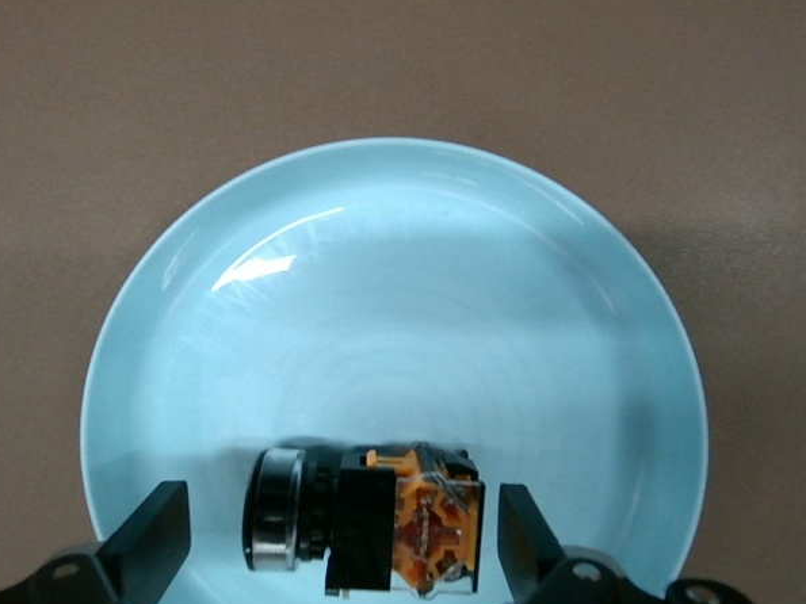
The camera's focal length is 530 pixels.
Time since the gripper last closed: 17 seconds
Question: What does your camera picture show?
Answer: It shows a black, silver and orange electrical-looking part lying on a light blue plate, between two black gripper fingers.

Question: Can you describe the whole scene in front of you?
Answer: A shiny light blue round plate sits on a plain brown surface. Near its lower edge, between my two black gripper fingers, lies a part with a black and silver round end and a clear-cased orange section. Light reflects off the upper left of the plate.

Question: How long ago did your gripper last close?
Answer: 17 seconds ago

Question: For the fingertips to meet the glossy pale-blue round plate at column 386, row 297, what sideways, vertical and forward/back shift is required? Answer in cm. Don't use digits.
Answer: One centimetre right; seven centimetres up; zero centimetres forward.

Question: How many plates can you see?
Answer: One plate

